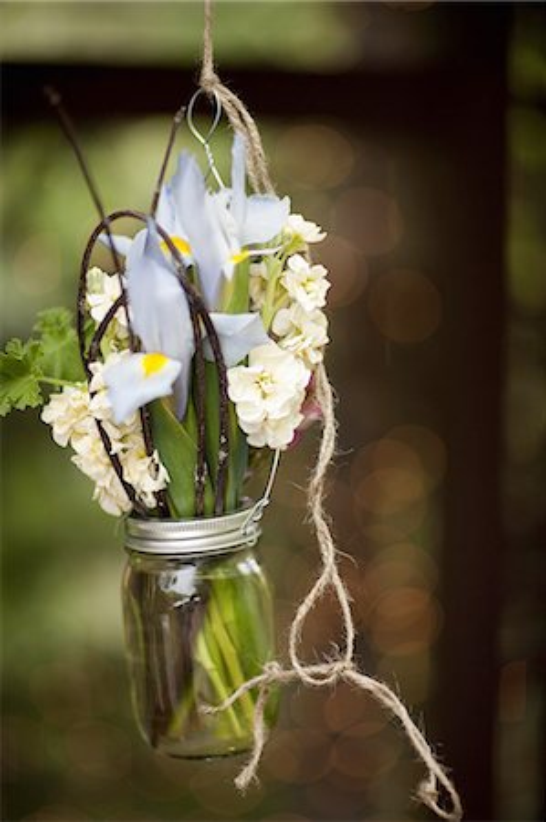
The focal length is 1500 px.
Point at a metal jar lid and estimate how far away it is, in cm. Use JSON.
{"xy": [194, 534], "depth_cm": 78.2}
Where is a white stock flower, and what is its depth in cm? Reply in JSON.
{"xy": [92, 450], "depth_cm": 78.8}
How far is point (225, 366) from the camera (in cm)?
76.3
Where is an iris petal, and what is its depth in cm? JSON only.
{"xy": [159, 307], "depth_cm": 74.7}
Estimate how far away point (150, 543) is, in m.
0.789
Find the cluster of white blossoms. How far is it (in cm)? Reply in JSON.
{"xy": [291, 342], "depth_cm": 77.9}
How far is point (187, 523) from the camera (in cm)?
78.3
